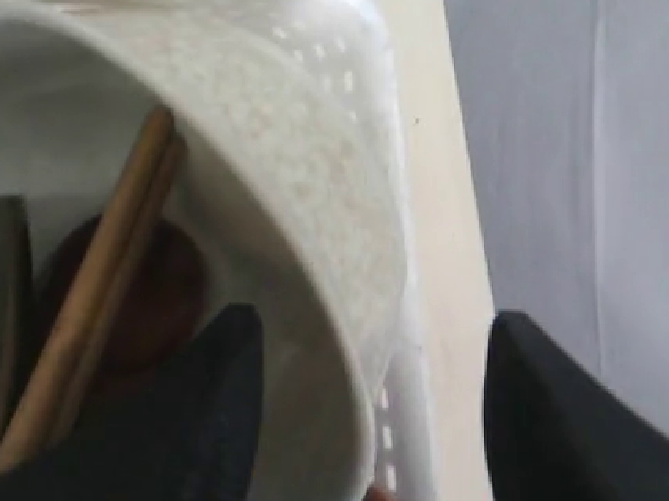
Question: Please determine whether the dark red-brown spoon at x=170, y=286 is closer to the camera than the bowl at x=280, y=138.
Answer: No

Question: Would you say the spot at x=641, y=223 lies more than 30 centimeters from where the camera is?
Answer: Yes

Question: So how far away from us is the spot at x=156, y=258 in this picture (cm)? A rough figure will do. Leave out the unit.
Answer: 20

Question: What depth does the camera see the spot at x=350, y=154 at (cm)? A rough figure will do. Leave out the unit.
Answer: 15

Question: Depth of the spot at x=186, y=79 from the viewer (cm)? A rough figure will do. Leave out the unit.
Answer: 12

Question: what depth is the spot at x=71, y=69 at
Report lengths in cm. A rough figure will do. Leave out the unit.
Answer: 17

